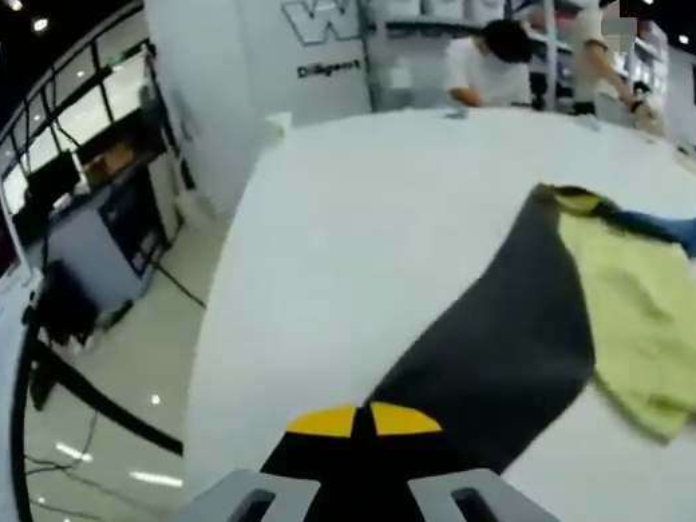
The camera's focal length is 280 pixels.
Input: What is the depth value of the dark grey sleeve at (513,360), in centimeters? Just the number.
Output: 15
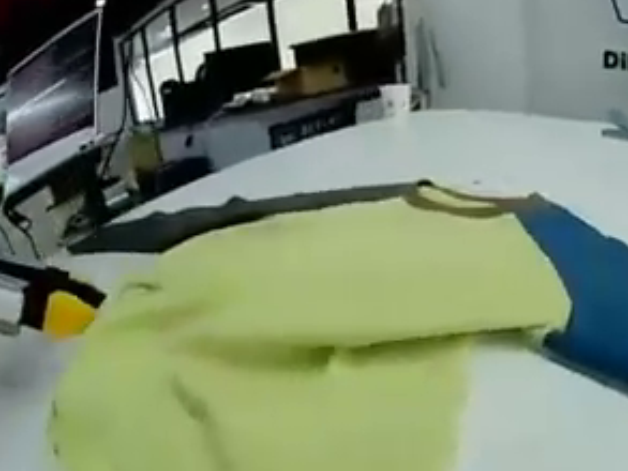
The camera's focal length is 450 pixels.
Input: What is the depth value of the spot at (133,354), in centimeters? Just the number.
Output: 28
